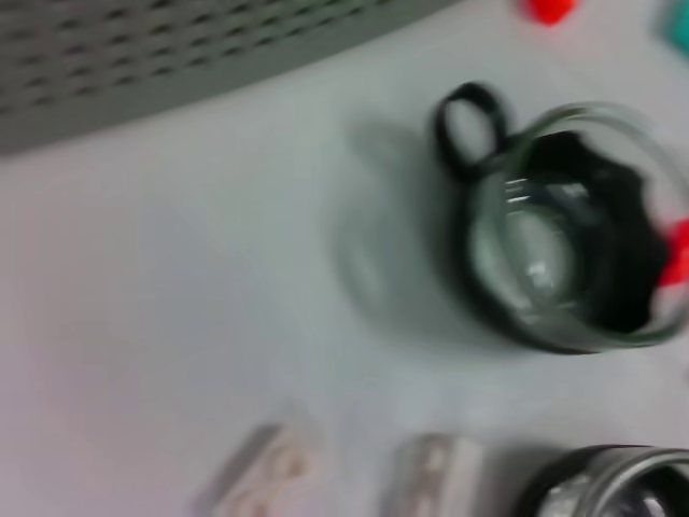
In the comparison between the point at (x=140, y=379) and the point at (x=282, y=123), the closer to the camera is the point at (x=140, y=379).
The real-world distance between the point at (x=140, y=379) and the point at (x=408, y=407) is approximately 88 mm.
The point at (x=408, y=407) has a depth from the camera of 223 mm.
The z-distance from the camera to the point at (x=93, y=435) is 195 mm.
The picture puts the point at (x=95, y=238) at a depth of 207 mm.
The point at (x=38, y=142) appears at a camera distance of 194 mm.
